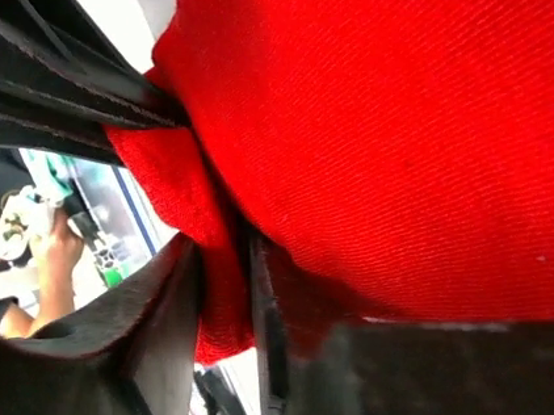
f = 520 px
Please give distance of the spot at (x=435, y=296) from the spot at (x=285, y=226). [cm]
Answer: Straight line: 3.7cm.
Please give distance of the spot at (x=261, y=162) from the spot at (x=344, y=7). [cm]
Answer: Straight line: 4.4cm.
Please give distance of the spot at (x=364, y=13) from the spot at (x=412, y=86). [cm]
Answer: Straight line: 1.3cm.
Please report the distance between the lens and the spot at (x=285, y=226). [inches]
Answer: Depth: 4.6in.
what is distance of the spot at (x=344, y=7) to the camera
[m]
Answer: Somewhere near 0.078m.
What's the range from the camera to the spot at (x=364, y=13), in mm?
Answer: 75mm, roughly.
